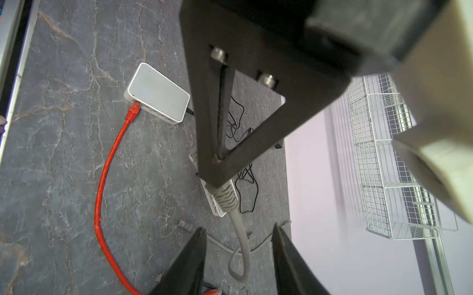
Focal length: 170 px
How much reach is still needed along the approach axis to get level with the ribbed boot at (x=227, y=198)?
1.7cm
